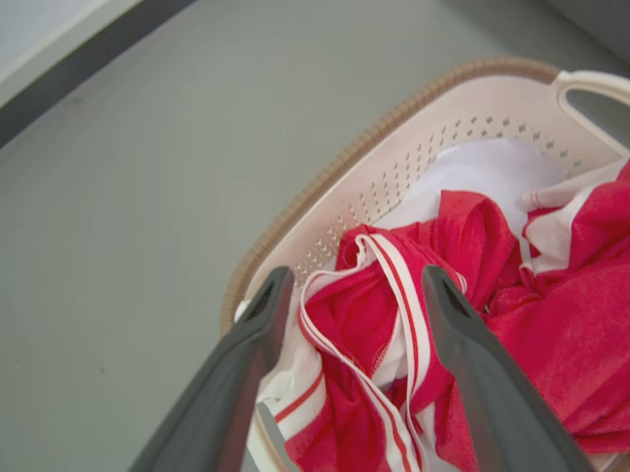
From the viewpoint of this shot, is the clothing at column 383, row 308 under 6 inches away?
Nope

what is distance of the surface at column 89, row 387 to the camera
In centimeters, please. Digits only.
38.4

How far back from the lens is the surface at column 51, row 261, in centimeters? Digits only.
44.6

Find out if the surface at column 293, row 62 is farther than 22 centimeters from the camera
Yep

